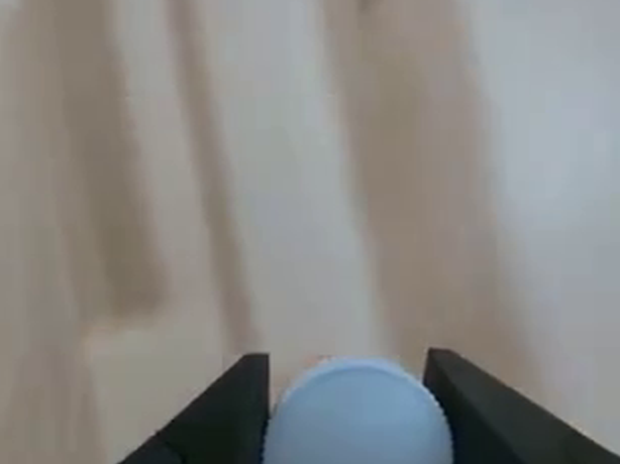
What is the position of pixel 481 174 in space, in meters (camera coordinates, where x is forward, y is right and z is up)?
(0.187, 0.048, 0.016)

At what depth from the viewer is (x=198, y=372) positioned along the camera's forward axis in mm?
187

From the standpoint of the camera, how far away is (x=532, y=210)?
0.186 metres

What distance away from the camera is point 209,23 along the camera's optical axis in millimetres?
196

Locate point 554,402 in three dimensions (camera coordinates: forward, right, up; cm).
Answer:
(18.0, 6.7, -4.7)

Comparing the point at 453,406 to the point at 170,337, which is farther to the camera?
the point at 170,337

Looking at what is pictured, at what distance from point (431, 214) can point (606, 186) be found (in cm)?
4.8

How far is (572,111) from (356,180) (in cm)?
6.3

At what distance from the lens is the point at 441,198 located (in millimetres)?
187

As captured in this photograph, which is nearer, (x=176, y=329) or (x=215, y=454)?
(x=215, y=454)

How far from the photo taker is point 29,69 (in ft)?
0.652

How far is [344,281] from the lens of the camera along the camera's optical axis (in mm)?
187

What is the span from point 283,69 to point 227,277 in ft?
0.206

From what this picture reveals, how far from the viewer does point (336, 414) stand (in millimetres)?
86

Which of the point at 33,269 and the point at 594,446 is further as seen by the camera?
the point at 33,269

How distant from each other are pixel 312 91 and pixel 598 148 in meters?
0.082

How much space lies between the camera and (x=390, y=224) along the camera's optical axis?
18.7 centimetres

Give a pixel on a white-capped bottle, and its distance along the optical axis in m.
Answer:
(356, 452), 0.085 m
